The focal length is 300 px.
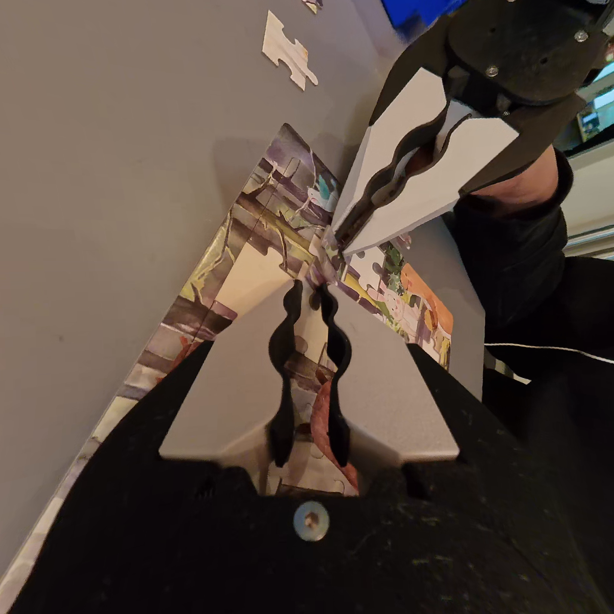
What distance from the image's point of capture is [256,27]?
0.576 ft

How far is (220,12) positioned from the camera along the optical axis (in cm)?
16.0

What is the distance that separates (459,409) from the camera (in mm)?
72

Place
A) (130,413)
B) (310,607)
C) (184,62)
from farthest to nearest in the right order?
(184,62) → (130,413) → (310,607)

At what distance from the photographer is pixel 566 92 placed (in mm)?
143

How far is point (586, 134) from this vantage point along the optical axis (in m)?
3.618

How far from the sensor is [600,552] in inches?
7.35

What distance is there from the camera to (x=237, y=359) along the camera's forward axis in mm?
90

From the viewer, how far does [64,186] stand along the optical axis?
3.99 inches

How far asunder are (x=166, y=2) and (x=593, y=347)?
0.416 metres

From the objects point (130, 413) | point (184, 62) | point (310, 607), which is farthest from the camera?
point (184, 62)

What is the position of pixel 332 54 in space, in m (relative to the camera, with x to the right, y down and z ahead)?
(0.020, -0.181, 0.223)

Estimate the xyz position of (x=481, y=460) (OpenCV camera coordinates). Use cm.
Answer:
(3.7, 3.3, 6.1)

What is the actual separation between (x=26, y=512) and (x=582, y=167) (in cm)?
329.4

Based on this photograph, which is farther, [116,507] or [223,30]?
[223,30]

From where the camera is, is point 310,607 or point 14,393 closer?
point 310,607

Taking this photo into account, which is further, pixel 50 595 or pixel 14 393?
pixel 14 393

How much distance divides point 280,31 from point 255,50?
0.106ft

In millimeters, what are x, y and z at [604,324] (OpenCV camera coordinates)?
(301, 19, 292)

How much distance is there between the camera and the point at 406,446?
64 millimetres

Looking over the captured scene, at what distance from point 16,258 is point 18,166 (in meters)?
0.029

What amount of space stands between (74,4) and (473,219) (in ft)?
0.936

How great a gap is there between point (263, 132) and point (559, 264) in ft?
1.043
